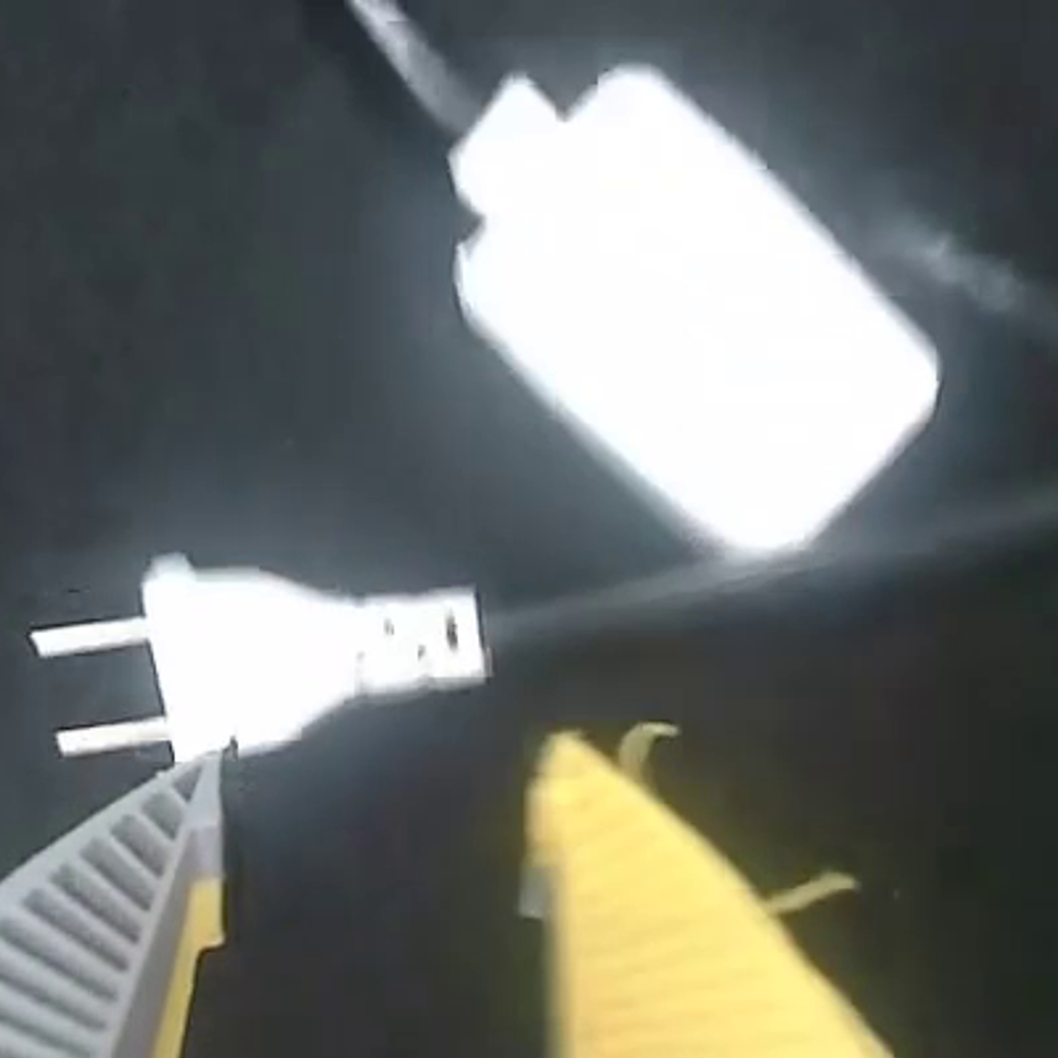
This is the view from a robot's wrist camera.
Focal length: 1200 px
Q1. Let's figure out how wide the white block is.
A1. 35 millimeters.

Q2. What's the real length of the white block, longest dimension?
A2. 62 millimeters.

